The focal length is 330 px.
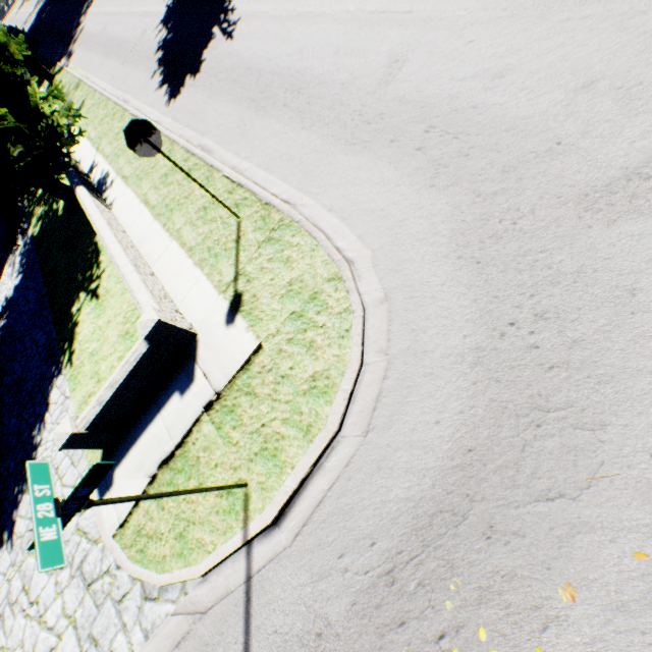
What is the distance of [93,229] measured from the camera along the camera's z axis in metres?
10.5

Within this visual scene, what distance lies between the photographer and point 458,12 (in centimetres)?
565

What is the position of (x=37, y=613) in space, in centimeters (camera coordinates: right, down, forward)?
(-525, 523, 592)

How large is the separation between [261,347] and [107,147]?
12096mm

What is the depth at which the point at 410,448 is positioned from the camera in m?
3.78

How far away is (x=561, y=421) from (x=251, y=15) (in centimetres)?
1311

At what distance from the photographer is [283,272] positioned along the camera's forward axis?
219 inches

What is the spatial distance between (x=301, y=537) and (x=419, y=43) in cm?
822

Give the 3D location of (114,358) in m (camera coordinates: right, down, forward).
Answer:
(-4.86, 0.74, 7.50)

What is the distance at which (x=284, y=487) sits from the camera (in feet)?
14.1

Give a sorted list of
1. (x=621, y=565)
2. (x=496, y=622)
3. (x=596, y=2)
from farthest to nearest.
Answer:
(x=596, y=2) > (x=496, y=622) > (x=621, y=565)

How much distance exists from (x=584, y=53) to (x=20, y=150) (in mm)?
13588

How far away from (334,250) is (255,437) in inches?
122

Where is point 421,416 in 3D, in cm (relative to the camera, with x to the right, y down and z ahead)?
(112, 106, 383)

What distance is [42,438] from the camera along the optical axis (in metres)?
7.92

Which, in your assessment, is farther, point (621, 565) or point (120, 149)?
point (120, 149)

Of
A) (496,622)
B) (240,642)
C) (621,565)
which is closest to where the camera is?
(621,565)

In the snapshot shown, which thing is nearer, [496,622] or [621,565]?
[621,565]

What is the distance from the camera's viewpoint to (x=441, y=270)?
4285mm

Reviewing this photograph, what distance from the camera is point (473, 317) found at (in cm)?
390

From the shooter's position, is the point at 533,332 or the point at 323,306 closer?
the point at 533,332

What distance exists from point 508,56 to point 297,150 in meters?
3.78

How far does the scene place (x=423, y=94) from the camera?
5.45 metres
